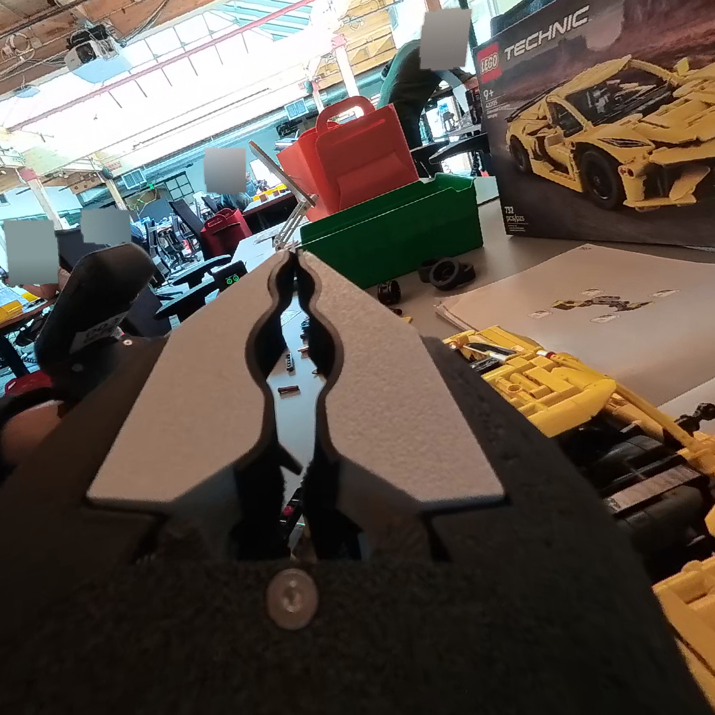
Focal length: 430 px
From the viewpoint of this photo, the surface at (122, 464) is 67 mm away.
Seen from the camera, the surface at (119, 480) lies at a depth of 65 mm.
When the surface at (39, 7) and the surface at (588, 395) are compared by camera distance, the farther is the surface at (39, 7).
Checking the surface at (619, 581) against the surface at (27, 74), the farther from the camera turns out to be the surface at (27, 74).
